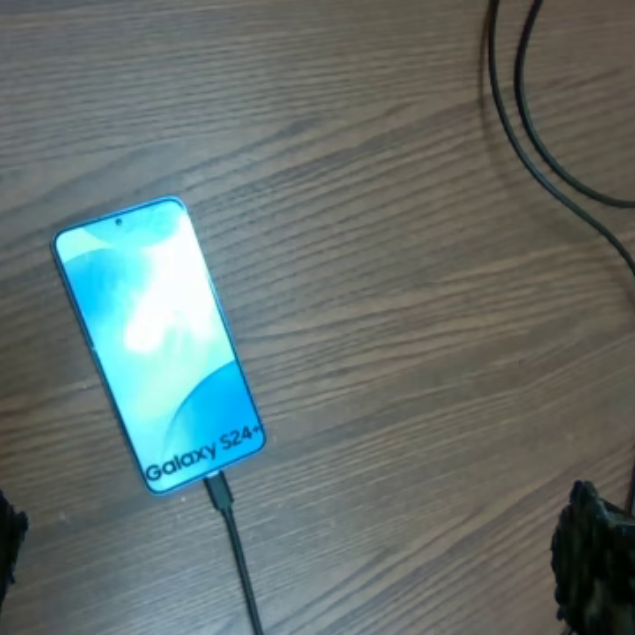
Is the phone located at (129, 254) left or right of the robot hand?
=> Left.
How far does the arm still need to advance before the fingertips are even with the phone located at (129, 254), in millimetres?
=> 230 mm.
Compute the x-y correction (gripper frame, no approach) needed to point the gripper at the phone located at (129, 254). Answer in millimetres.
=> Left: 91 mm and down: 36 mm.
